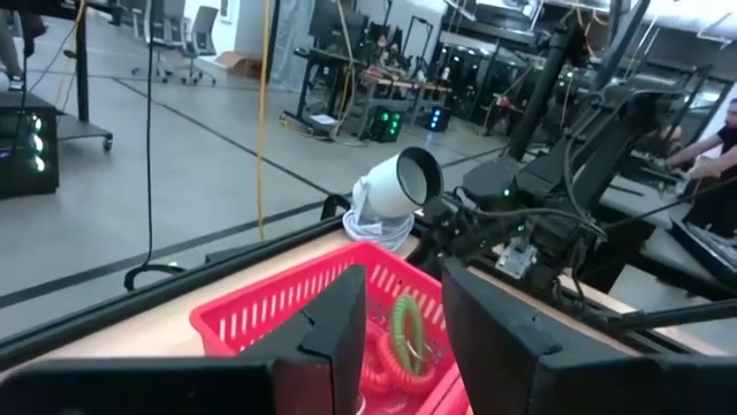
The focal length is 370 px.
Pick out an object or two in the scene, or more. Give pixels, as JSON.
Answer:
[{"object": "green ring", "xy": [405, 332]}]

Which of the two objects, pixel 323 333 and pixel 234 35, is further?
pixel 234 35

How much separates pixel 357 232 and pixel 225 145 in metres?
3.162

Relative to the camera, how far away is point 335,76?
469.9 centimetres

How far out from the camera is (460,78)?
17.832 ft

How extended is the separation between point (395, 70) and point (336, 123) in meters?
1.253

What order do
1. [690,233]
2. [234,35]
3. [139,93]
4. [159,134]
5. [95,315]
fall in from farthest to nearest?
1. [234,35]
2. [139,93]
3. [159,134]
4. [690,233]
5. [95,315]

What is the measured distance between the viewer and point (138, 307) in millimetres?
409

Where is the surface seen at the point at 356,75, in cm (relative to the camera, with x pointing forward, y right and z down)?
(481.7, -19.6, -175.3)

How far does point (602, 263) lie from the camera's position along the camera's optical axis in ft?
3.238

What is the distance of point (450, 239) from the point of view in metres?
0.546

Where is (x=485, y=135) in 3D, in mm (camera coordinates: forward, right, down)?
(5658, 1730, -1149)

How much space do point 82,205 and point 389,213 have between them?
2.134 meters

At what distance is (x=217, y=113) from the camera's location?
172.17 inches

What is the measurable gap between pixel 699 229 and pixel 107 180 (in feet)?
9.728

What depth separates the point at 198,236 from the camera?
208.4cm

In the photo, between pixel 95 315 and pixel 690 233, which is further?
pixel 690 233

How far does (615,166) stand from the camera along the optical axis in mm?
559
